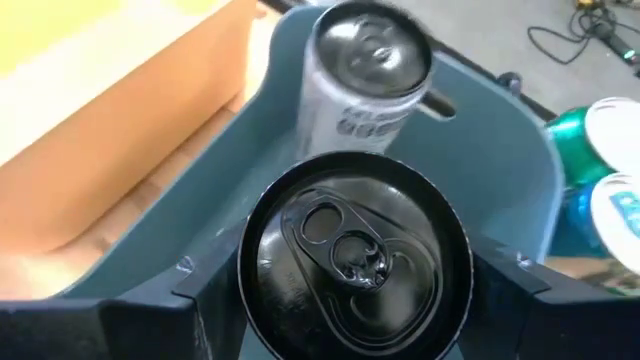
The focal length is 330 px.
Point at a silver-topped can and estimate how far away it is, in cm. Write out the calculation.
Location: (367, 51)
Edge pixels: (303, 75), (426, 89)
Size in pixels = √((426 - 303)² + (89 - 75)²) = 124 px
Actual size ≈ 5.1 cm
Depth = focal length × actual size / size in pixels = 330 × 5.1 / 124 = 13.6 cm
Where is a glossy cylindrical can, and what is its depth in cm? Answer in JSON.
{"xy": [594, 131], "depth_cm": 18.1}
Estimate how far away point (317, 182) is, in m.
0.088
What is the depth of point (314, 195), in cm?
8.6
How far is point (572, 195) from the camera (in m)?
0.167
